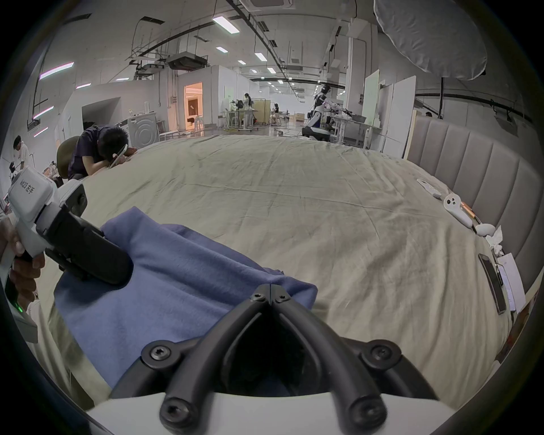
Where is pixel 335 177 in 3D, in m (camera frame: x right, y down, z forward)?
(0.163, -0.103, 0.383)

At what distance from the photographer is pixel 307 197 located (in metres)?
0.29

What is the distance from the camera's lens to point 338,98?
5.04 meters

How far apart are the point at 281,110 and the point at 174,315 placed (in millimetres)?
7190

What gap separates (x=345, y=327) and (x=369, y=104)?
4482 millimetres

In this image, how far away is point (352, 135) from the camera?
14.019ft

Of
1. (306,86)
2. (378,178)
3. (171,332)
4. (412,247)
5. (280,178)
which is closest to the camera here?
(171,332)

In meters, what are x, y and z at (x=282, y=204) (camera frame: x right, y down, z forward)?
(0.016, -0.021, 0.262)

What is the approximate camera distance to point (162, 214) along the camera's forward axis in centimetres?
22.4

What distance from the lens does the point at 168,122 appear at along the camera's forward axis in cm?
525.8

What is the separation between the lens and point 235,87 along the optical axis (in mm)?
5543

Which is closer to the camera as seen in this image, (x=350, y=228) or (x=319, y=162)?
(x=350, y=228)

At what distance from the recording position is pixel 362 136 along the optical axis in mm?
4074

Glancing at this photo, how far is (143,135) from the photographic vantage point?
5.799ft

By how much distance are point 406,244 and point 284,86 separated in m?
7.48

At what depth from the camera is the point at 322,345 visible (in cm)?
4.9

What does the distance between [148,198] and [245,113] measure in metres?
6.19

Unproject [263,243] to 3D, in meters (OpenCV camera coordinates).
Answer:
(-0.010, 0.031, 0.189)

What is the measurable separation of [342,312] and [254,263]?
98 mm

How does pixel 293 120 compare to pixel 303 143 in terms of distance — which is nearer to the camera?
pixel 303 143

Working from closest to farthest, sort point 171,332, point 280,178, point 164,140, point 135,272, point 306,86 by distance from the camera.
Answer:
point 171,332, point 135,272, point 280,178, point 164,140, point 306,86

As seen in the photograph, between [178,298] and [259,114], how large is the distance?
7.23m
